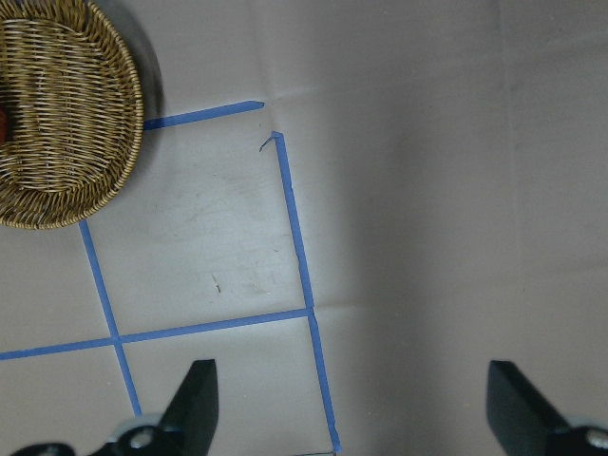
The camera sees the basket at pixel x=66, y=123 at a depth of 46.7 cm.
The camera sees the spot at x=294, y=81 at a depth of 45.3 cm.
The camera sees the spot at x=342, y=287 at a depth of 49.9 cm.
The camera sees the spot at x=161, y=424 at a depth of 11.3 cm.
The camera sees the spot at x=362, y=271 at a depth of 49.4 cm.
